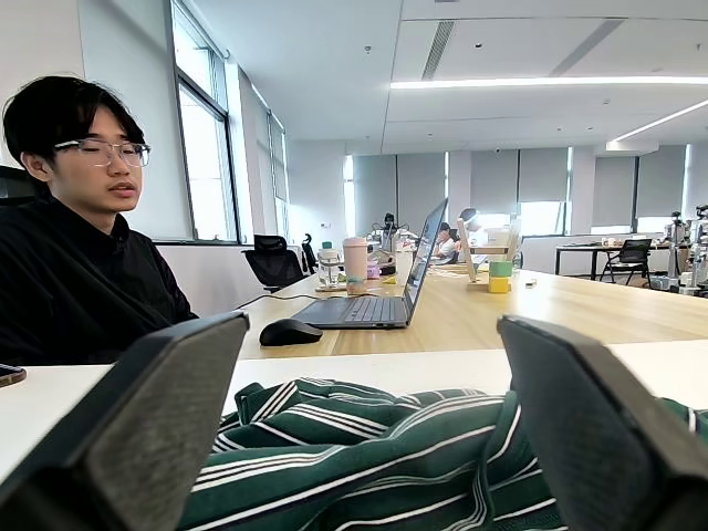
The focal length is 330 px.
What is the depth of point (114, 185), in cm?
66.5
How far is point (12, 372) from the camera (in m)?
0.370
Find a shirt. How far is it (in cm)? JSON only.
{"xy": [84, 292], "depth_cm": 60.8}
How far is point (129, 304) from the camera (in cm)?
66.6
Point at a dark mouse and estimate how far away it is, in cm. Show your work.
Location: (283, 332)
Edges: (261, 332), (322, 332)
Size in the image = 322 - 261 = 61 px
Actual size ≈ 8.9 cm
Distance = focal length · actual size / size in the image = 330 · 8.9 / 61 = 48.1 cm
